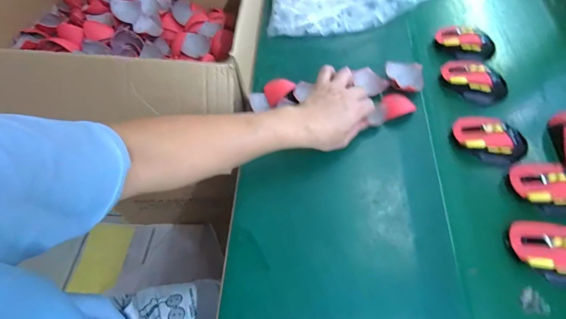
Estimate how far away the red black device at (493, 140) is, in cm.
50.9
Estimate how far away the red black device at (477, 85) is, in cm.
57.3
